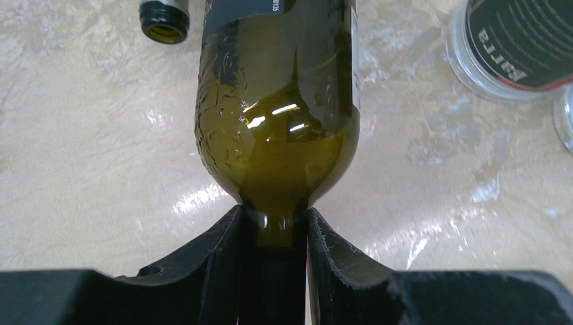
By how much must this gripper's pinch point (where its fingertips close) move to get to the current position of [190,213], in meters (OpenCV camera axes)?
(-0.071, 0.014, 0.078)

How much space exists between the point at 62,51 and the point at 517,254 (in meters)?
0.394

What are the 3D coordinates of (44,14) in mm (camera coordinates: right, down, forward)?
(-210, -128, 245)

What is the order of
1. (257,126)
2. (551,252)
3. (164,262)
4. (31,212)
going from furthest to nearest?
1. (31,212)
2. (551,252)
3. (257,126)
4. (164,262)

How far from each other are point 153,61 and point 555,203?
329mm

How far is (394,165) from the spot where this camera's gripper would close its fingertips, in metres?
0.115

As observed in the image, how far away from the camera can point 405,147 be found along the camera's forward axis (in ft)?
0.724

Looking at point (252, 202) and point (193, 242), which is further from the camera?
point (252, 202)

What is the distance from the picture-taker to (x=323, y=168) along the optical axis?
118 mm

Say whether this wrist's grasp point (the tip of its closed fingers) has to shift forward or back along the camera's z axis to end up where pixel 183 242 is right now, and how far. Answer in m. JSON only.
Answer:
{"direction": "forward", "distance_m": 0.077}

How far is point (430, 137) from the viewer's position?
0.723 feet

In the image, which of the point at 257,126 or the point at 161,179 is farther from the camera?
the point at 161,179

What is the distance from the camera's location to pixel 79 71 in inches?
9.44

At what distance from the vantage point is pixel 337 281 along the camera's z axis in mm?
61

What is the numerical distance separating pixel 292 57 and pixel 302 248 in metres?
0.079

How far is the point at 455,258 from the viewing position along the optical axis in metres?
0.213

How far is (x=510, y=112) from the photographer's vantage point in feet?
0.715

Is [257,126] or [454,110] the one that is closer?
[257,126]

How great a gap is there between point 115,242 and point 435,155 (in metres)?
0.258

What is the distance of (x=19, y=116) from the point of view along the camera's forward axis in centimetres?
24.0

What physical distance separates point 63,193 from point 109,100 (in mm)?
84

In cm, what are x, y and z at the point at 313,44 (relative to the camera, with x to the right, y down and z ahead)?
(0.9, -4.8, 11.6)

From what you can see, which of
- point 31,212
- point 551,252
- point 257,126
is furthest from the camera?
point 31,212

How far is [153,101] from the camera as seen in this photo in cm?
23.4

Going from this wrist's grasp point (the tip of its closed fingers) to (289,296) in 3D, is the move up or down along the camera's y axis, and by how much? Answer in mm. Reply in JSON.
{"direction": "down", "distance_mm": 29}

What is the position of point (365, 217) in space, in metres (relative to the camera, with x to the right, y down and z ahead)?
(0.056, 0.040, 0.219)

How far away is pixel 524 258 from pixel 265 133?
22.1 centimetres
